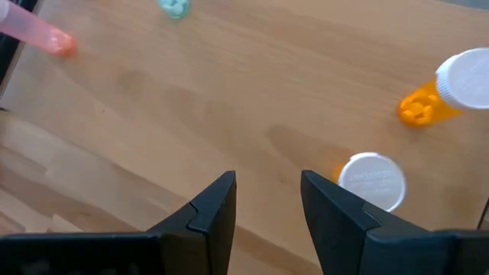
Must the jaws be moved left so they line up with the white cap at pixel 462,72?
No.
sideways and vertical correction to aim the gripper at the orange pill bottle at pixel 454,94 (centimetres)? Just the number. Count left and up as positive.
(-7.7, 3.6)
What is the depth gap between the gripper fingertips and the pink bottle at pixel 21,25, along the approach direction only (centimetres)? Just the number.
11.5
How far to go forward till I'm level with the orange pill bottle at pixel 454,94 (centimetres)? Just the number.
0.9
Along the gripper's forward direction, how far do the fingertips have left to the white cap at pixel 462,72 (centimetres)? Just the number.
1.3
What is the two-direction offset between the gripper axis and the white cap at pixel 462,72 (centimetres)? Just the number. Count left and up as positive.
(-8.1, 4.5)
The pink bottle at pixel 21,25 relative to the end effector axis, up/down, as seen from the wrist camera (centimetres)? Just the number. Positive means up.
7.0
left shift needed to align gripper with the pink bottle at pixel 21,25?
Yes.
